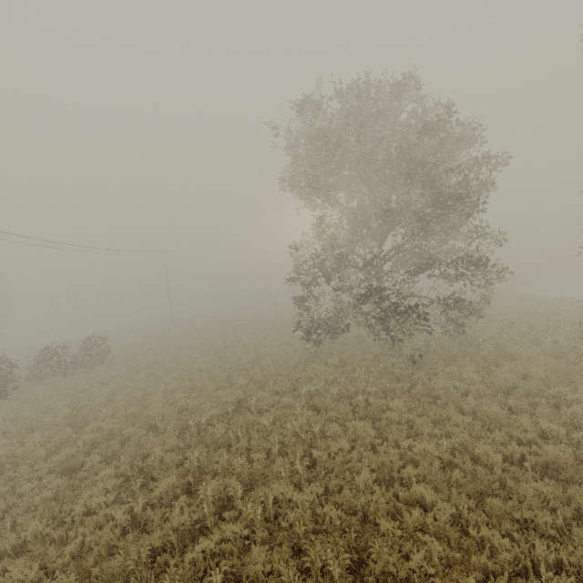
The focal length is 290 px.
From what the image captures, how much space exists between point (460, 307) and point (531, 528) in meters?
11.2

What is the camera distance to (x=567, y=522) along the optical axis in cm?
533

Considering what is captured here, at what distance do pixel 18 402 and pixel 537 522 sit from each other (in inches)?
912

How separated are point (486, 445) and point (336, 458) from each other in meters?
3.71

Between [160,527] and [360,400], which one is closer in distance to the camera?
[160,527]

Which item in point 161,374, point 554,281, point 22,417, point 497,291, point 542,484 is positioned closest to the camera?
point 542,484

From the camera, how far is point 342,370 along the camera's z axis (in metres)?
14.9

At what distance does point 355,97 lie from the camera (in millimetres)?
14641

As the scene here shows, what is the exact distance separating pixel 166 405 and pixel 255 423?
5771 mm

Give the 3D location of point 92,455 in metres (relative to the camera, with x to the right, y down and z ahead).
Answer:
(-6.43, 5.31, 9.42)

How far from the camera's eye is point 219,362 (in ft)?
65.6

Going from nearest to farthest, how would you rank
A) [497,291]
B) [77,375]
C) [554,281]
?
[77,375], [497,291], [554,281]

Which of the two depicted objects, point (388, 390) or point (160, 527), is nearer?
point (160, 527)

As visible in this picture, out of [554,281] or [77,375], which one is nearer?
[77,375]

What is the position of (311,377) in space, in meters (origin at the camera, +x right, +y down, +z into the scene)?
(1.00, 4.21, 14.24)

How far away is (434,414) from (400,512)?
167 inches

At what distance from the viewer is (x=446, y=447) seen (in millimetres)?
7996

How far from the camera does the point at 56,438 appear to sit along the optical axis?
11.4 meters

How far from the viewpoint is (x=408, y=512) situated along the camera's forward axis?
583 cm

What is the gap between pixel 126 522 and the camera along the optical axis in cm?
684

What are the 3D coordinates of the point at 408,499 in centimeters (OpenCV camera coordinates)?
(263, 467, 654)

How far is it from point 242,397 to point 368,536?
339 inches
